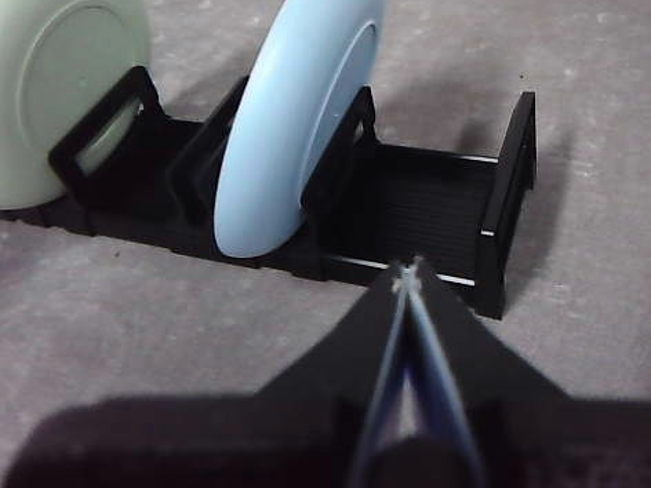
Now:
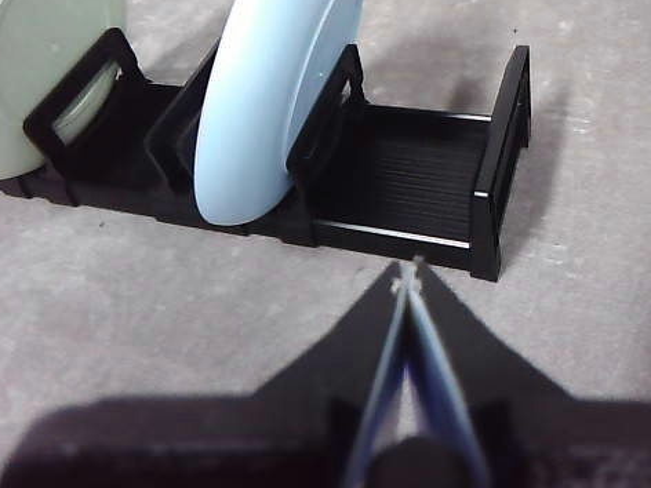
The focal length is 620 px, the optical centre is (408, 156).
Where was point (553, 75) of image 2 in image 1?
[558, 120]
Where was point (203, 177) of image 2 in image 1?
[223, 208]
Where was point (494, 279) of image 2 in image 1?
[498, 316]
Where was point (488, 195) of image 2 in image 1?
[494, 233]
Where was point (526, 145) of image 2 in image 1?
[531, 187]
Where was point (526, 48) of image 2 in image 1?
[532, 94]
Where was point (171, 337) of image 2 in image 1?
[181, 366]
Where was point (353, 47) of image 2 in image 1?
[367, 89]
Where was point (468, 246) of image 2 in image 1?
[473, 283]
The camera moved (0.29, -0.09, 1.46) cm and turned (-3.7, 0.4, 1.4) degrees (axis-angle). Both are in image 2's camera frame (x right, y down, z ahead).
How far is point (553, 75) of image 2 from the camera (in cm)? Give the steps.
In image 1: (558, 120)
Lens distortion: small
With the camera's turn undone = (558, 120) rotated by (3.7, -0.4, -1.4) degrees = (553, 76)
Disparity in y = 76 - 75 = 1 px, too small to triangulate
Depth ~ 46.2 cm
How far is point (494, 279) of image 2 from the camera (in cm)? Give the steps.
In image 1: (498, 316)
Lens distortion: small
With the camera's turn undone = (498, 316) rotated by (3.7, -0.4, -1.4) degrees = (496, 272)
Disparity in y = 272 - 279 = -7 px, too small to triangulate
Depth ~ 35.5 cm
